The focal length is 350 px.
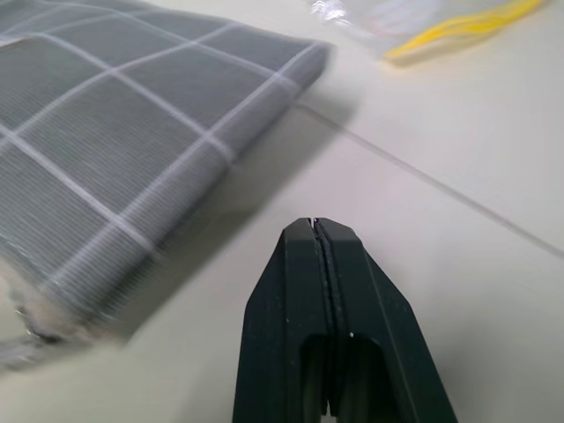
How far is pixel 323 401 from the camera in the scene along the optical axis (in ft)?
0.202

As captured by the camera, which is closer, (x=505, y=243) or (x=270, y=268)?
(x=270, y=268)

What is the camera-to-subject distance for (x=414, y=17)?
0.762ft

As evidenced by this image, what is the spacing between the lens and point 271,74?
0.133 m

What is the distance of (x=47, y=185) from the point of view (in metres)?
0.096

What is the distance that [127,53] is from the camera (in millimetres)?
134

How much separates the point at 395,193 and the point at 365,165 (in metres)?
0.019

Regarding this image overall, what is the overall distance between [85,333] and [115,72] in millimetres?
91

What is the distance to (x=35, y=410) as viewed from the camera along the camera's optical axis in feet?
0.283

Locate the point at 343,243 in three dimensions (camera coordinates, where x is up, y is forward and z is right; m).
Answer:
(-0.007, 0.075, 0.014)

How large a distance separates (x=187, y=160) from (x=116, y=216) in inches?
1.00

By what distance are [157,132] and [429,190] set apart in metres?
0.109

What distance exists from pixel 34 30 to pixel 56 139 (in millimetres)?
71

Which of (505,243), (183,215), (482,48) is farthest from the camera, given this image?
(482,48)

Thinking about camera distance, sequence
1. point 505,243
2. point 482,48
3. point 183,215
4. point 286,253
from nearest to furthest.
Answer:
point 286,253 → point 183,215 → point 505,243 → point 482,48

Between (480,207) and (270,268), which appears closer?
(270,268)

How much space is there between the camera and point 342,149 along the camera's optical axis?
0.159 m

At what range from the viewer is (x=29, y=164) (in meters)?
0.100

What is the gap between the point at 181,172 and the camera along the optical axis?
101mm

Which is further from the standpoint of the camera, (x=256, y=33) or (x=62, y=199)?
(x=256, y=33)

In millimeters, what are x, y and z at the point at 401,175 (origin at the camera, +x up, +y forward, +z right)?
(15, 151, 54)

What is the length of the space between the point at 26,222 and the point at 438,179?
0.149 meters

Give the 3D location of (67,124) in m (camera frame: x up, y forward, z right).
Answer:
(0.027, 0.108, -0.066)
